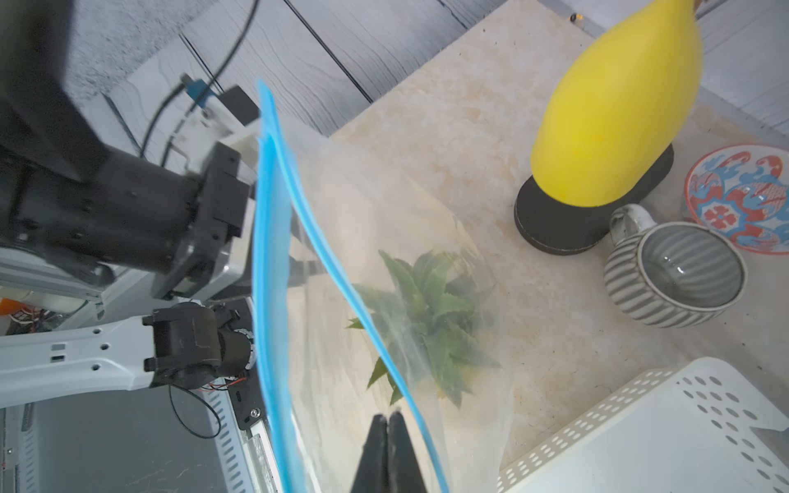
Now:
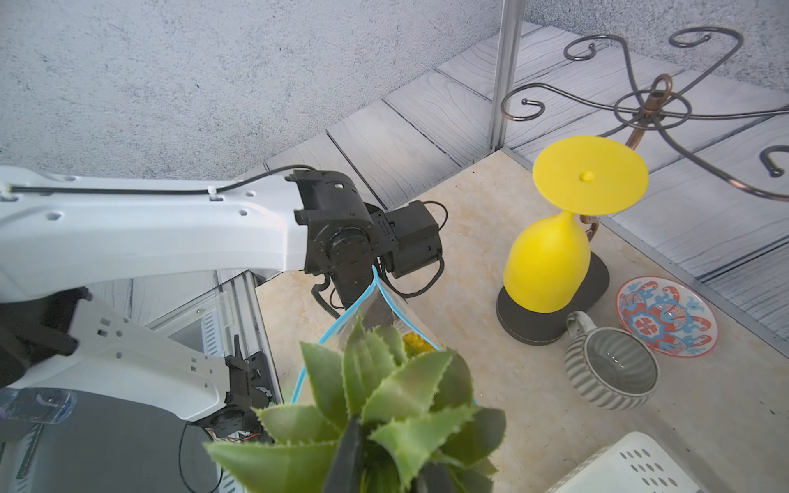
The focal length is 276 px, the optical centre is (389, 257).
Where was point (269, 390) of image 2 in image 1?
[250, 331]
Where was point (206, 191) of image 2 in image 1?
moved
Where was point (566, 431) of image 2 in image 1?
[600, 354]
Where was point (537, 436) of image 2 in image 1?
[563, 362]
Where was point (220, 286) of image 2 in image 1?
hidden
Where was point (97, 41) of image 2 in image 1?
out of view
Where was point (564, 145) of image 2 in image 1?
out of view
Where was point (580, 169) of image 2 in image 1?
out of view
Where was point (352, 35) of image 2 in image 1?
out of view
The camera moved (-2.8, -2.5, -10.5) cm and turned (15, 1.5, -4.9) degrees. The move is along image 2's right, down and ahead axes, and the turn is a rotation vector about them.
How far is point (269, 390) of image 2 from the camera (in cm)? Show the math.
Same point in image 1: (250, 331)
Lens distortion: small, but non-square pixels can throw off triangulation
Estimated depth ≈ 48.6 cm
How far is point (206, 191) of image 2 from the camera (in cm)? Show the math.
Same point in image 1: it moved, so can't triangulate
Estimated depth ≈ 19.8 cm
